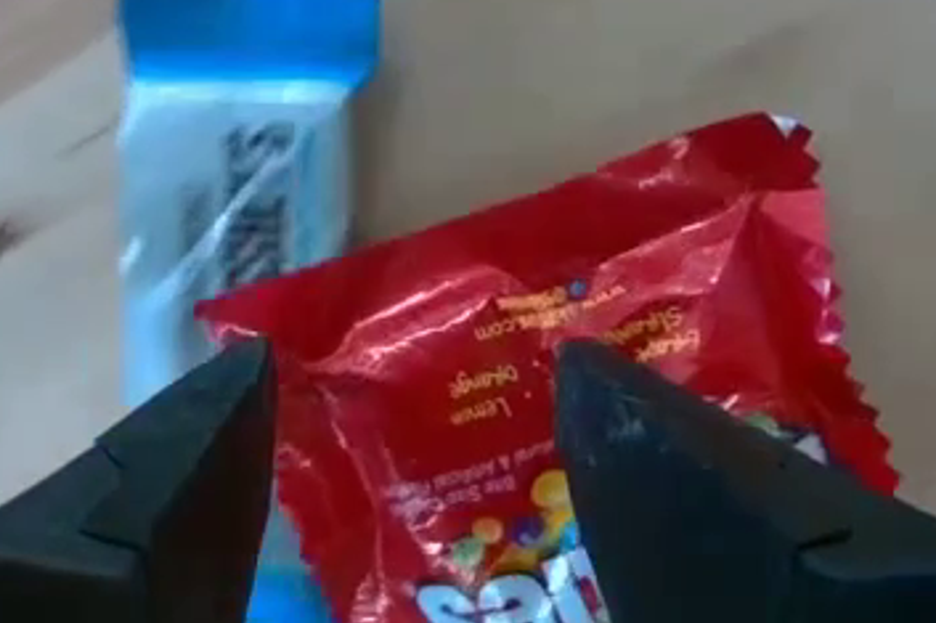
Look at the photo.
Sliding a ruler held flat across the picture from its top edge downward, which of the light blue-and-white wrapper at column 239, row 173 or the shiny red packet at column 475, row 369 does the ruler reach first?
The light blue-and-white wrapper.
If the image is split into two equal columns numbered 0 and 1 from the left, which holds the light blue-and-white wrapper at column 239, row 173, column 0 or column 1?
Column 0.
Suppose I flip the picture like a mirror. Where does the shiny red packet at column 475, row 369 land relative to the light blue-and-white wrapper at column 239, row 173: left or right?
Left.
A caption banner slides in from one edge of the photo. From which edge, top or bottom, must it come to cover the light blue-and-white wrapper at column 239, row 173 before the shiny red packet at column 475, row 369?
Top.
